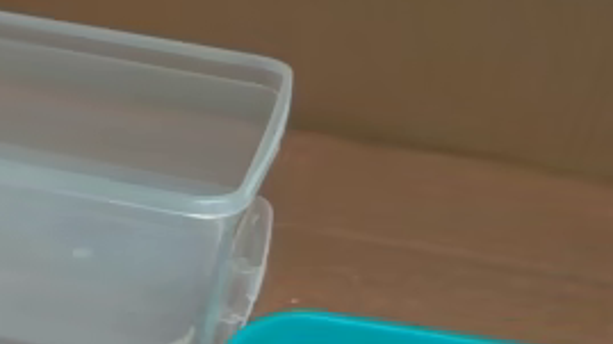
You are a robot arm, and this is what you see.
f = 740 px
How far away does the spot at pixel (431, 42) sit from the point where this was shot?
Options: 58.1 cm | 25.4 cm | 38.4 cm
58.1 cm
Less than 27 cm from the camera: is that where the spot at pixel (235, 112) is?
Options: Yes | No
No
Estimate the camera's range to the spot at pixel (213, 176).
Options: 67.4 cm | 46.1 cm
46.1 cm
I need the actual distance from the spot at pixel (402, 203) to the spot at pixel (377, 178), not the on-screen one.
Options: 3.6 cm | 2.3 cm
3.6 cm
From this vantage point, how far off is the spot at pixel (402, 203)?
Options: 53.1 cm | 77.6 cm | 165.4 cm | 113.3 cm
53.1 cm
